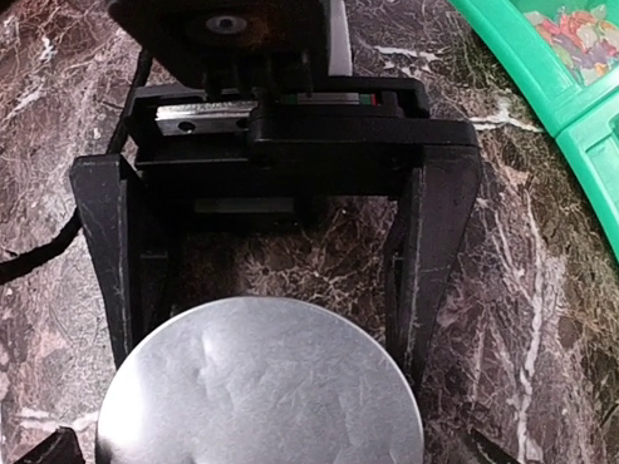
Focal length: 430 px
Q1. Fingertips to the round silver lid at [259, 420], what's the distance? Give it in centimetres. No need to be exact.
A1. ~1cm.

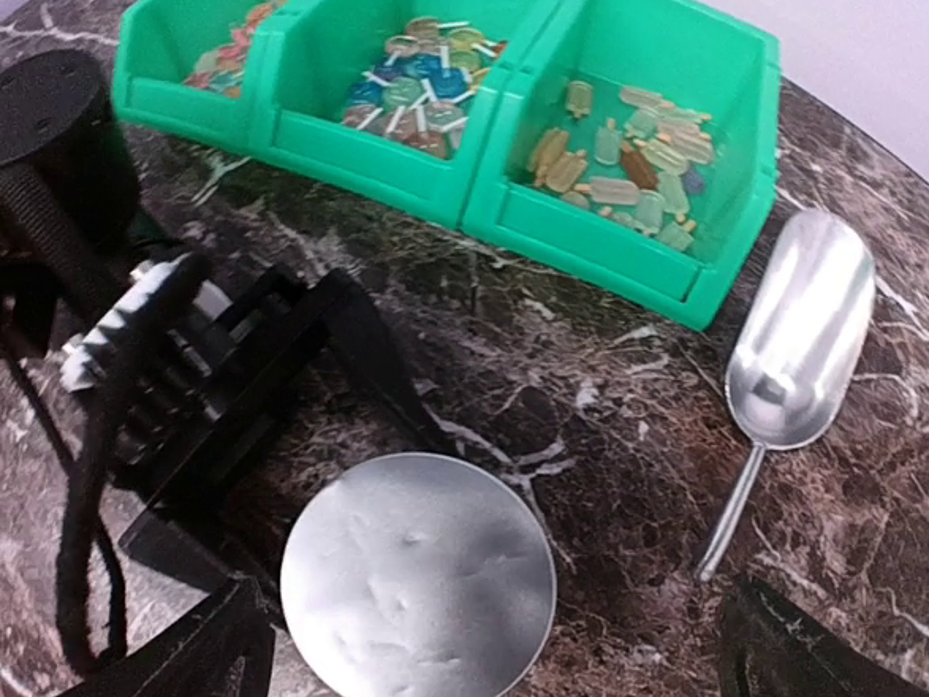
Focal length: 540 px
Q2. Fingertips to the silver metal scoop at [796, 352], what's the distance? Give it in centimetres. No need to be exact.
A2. ~20cm.

